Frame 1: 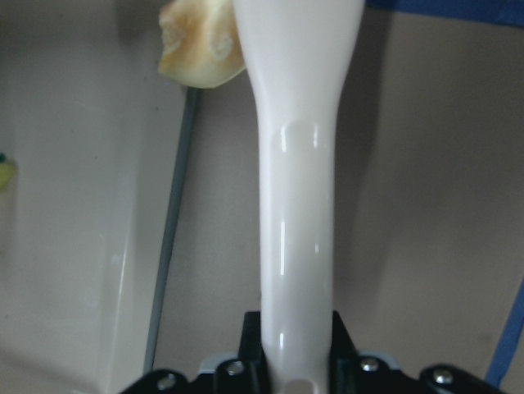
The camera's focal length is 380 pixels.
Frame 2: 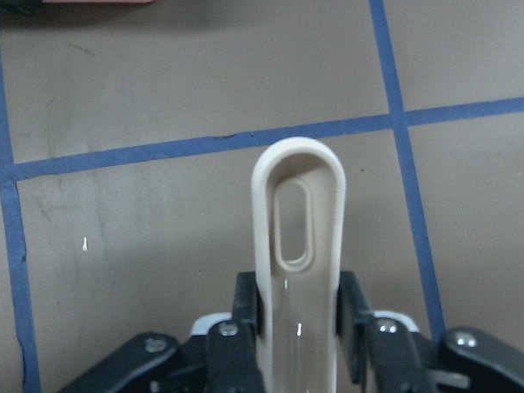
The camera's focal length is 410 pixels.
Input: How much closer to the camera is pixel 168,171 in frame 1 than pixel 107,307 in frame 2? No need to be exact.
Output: 5 cm
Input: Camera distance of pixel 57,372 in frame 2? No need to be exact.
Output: 23 cm
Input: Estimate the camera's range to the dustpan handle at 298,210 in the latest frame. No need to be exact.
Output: 25 cm
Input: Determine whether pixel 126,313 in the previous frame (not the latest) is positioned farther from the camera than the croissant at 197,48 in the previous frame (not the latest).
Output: yes
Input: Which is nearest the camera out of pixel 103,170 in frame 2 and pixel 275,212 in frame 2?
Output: pixel 275,212 in frame 2
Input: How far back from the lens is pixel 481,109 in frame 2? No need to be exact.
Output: 26 cm
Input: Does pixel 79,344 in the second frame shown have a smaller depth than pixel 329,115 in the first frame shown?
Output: no
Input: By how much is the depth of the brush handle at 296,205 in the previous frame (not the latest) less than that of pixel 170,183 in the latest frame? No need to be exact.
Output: 13 cm
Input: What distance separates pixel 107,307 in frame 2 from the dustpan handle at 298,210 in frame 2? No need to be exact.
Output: 12 cm
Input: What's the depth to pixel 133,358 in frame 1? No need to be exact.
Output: 21 cm
